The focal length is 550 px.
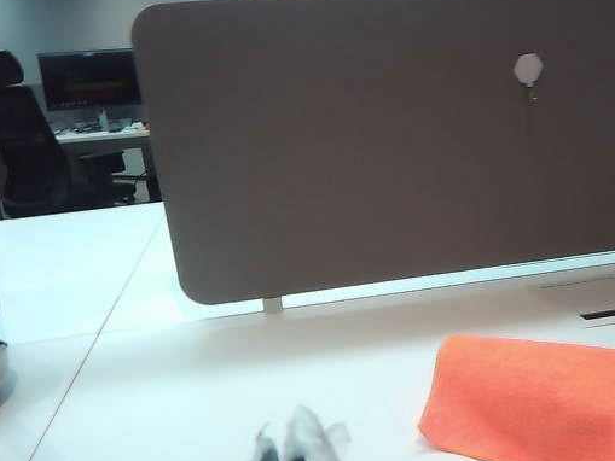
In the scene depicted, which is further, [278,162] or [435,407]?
[278,162]

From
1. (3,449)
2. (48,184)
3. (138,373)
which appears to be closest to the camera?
(3,449)

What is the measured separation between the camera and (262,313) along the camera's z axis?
0.656 metres

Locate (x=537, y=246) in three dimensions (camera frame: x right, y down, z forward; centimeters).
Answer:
(28.3, 2.0, 66.5)

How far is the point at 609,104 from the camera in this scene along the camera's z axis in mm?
625

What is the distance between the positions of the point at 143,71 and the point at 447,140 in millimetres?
329

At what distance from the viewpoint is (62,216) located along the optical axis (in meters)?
1.269

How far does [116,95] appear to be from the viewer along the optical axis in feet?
12.684

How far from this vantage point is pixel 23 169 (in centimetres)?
297.2

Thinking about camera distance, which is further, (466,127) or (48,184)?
(48,184)

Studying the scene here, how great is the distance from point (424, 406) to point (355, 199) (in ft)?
0.890

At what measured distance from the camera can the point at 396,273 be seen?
2.144ft

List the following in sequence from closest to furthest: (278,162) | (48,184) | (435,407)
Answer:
(435,407), (278,162), (48,184)

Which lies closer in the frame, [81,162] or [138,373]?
[138,373]

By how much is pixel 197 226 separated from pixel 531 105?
1.301 ft

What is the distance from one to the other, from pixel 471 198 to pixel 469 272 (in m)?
0.122

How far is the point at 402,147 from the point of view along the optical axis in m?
0.611

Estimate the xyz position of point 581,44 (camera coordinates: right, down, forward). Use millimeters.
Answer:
(302, -206, 602)

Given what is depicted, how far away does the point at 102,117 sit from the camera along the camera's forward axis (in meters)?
3.845

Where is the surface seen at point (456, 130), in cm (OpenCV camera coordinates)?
(16.7, -11.2, 61.3)

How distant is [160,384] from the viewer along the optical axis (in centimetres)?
52.2

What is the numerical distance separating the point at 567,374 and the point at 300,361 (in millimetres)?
258

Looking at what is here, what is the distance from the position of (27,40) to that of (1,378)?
4716 mm
